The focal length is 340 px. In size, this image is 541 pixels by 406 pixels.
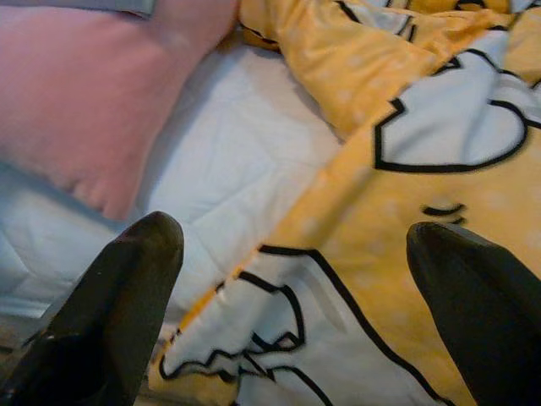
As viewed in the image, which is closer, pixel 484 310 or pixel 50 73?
pixel 484 310

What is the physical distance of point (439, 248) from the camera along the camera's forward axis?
0.284 feet

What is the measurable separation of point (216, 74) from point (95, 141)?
15.9cm

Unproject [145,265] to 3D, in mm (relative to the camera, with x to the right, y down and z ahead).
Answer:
(-26, 13, 74)

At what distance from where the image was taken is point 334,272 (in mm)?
225

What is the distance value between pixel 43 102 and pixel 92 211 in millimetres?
89

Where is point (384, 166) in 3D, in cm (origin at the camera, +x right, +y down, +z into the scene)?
(6.9, -2.1, 20.7)

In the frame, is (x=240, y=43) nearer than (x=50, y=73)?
No

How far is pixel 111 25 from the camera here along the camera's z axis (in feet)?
0.802

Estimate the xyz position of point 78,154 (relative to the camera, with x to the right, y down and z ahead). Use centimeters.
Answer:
(-12.6, -3.2, 22.9)

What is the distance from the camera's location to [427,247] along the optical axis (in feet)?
0.305

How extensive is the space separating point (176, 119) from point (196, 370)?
20.8 centimetres

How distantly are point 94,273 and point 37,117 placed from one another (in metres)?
0.206

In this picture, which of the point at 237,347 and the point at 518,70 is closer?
the point at 237,347

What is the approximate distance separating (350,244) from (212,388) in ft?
0.527

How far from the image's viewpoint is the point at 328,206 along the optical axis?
0.214 meters

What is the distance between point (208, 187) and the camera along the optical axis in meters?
0.281

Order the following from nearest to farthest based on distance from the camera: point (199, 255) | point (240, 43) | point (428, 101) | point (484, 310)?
point (484, 310), point (428, 101), point (199, 255), point (240, 43)

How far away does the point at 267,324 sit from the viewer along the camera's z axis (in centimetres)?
24.0

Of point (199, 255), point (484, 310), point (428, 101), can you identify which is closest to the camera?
point (484, 310)

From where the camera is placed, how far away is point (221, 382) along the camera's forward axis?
265mm

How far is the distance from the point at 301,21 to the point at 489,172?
0.198 m

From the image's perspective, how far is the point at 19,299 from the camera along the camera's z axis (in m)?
0.305
